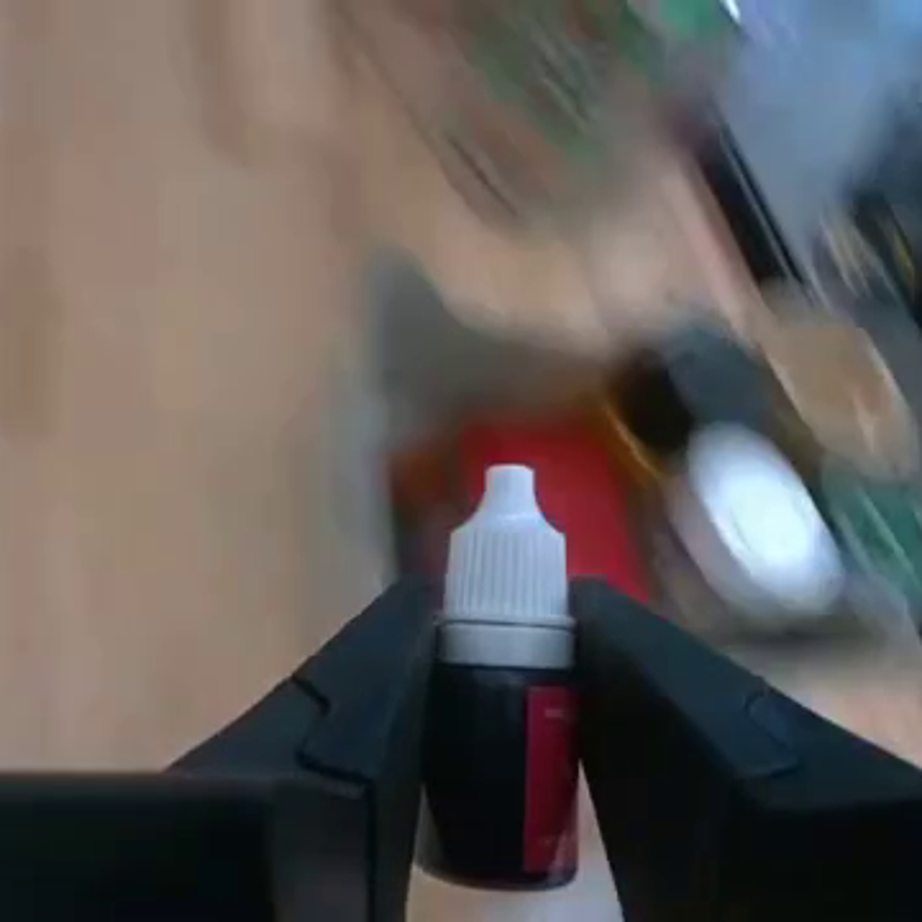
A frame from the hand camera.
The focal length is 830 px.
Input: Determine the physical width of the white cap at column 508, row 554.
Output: 0.5 inches.
